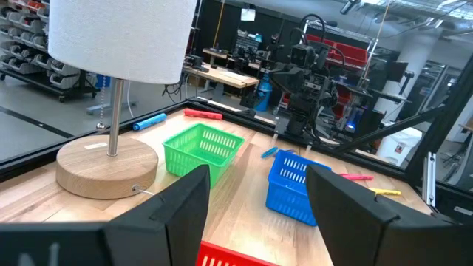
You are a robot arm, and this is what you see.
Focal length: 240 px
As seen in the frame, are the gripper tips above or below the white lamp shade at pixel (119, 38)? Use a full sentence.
The gripper tips appear below the white lamp shade at pixel (119, 38) in the frame.
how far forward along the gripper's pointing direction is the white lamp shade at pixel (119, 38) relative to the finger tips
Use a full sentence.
The forward distance from the fingertips along the approach axis to the white lamp shade at pixel (119, 38) is 18.5cm.
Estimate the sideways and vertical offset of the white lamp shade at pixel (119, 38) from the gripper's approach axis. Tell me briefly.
Move 14.2cm left and 6.7cm up.
